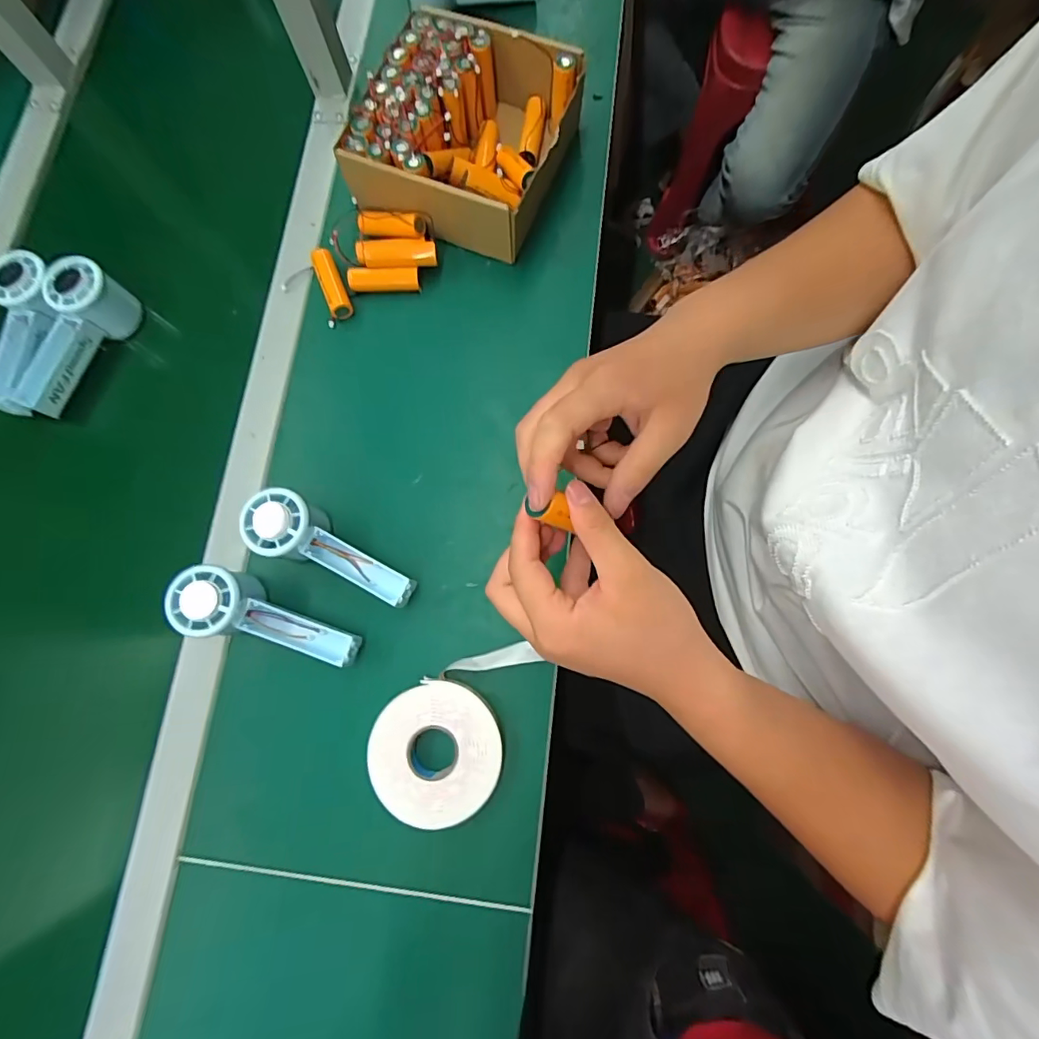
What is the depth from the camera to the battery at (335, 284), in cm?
51.6
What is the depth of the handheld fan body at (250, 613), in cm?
43.6
